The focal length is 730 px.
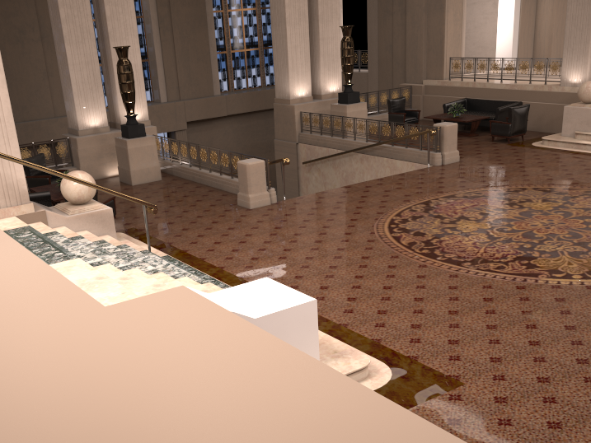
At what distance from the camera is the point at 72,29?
16.0 m

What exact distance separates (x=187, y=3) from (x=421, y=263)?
689 inches

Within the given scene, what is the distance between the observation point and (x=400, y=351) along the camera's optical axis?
724 centimetres

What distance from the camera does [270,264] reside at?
397 inches

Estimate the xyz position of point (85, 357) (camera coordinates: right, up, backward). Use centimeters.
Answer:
(-155, -100, -522)

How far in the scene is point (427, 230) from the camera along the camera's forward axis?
11.2m

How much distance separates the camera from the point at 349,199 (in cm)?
1339

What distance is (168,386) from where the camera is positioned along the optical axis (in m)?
4.72

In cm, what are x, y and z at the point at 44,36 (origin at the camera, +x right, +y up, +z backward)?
(-749, 546, -2224)

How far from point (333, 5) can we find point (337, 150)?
416 cm

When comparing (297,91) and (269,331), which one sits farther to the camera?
(297,91)

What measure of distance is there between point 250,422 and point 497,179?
35.9 feet

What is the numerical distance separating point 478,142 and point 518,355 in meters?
11.8

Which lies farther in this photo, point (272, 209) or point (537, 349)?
point (272, 209)

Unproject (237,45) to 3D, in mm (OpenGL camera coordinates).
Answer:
(-2073, 6184, -26812)

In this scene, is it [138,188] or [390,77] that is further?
[390,77]

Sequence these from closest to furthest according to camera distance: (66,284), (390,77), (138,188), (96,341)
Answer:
(96,341), (66,284), (138,188), (390,77)

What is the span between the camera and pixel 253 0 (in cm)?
2685

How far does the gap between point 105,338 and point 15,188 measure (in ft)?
15.6

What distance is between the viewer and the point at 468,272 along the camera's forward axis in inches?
369

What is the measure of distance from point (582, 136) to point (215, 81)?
13230 mm

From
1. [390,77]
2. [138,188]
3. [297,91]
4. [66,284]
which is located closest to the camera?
[66,284]

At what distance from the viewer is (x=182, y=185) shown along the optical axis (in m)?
15.4
